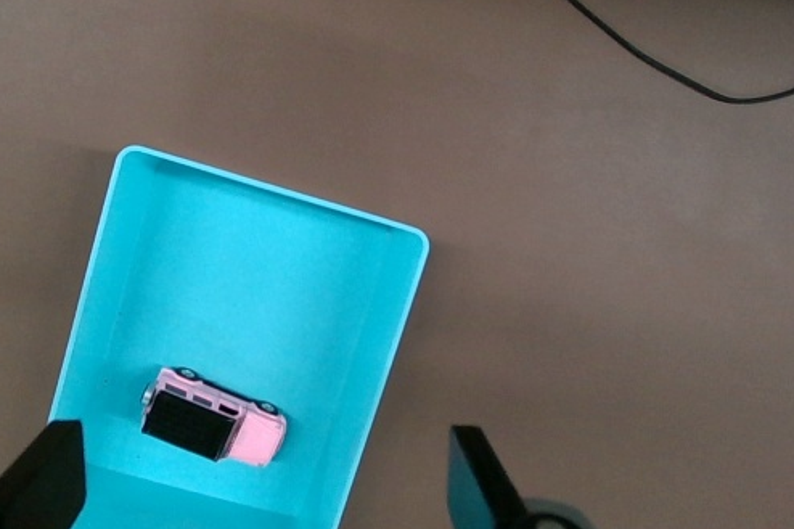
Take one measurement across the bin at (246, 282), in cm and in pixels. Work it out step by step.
True size ≈ 23.8 cm
Edge pixels: (69, 336), (372, 424)
Size in pixels = √((372 - 69)² + (424 - 336)²) = 316 px
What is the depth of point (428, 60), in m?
0.548
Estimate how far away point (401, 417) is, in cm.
58.2
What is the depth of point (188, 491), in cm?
58.0
